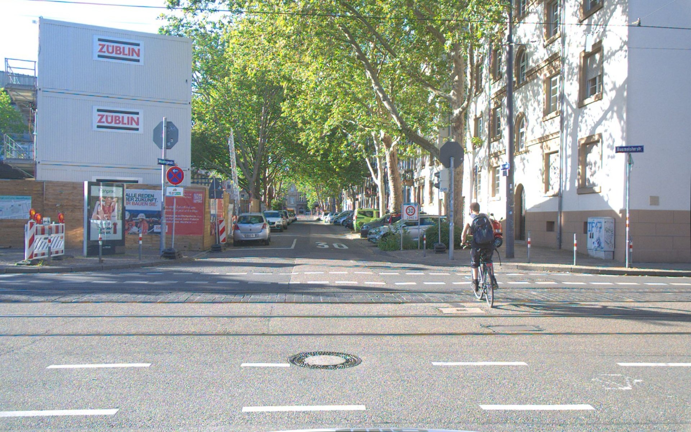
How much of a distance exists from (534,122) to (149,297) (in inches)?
822

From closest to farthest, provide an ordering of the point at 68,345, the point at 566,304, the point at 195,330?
the point at 68,345 → the point at 195,330 → the point at 566,304

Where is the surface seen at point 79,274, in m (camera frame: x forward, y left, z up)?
(14.97, 7.00, -1.53)

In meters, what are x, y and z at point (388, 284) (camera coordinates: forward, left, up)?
(13.59, -0.87, -1.59)

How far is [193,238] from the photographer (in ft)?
77.9

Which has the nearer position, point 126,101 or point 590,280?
point 590,280

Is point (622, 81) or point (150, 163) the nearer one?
point (622, 81)

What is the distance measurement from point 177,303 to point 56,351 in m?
3.82

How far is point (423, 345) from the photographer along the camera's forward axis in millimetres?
6998

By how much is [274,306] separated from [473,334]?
11.9 ft

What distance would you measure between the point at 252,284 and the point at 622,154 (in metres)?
13.3

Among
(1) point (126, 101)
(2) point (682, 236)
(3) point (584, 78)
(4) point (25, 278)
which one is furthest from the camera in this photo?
(1) point (126, 101)

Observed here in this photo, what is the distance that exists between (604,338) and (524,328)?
1.09 m

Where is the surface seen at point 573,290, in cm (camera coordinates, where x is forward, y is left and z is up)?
(1271, -487, -162)

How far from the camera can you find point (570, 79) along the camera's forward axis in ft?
76.4

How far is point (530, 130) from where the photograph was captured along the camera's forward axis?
89.6ft

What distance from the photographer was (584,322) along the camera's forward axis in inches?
345

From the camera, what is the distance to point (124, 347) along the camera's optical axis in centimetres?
671

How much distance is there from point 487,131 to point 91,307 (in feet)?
91.6

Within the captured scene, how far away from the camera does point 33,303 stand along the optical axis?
1008 centimetres

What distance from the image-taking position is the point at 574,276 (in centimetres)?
1546

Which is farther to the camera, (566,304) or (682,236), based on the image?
(682,236)

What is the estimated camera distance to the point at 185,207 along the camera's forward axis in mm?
23725
